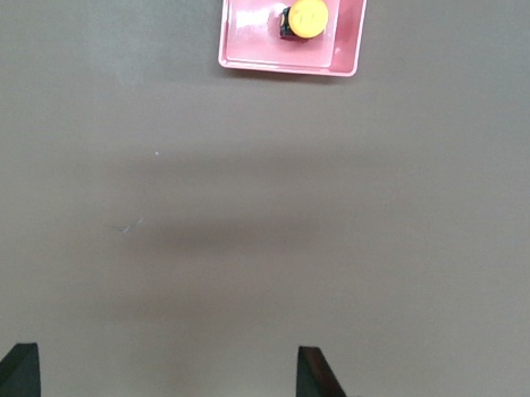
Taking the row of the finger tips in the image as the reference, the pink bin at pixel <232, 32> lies above it.
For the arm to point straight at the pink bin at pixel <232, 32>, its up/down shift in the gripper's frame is 0.211 m up.
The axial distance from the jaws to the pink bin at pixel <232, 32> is 0.374 m.
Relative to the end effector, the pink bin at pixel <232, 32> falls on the right.
